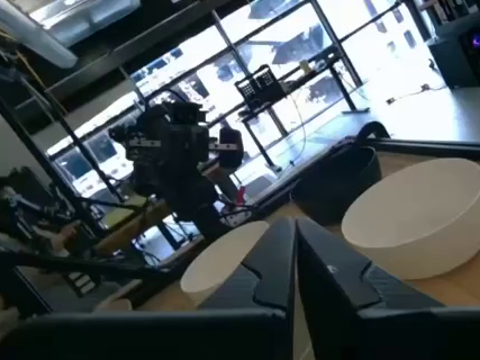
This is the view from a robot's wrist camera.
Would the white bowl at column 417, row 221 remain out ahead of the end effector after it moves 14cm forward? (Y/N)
Y
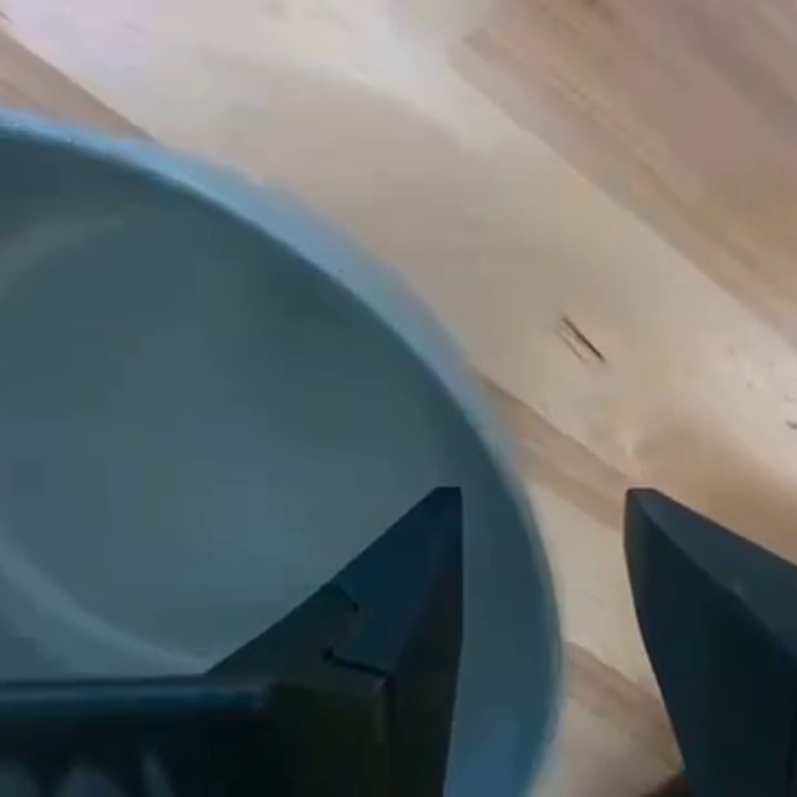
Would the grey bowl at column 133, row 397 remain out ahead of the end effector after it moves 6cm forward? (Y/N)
N
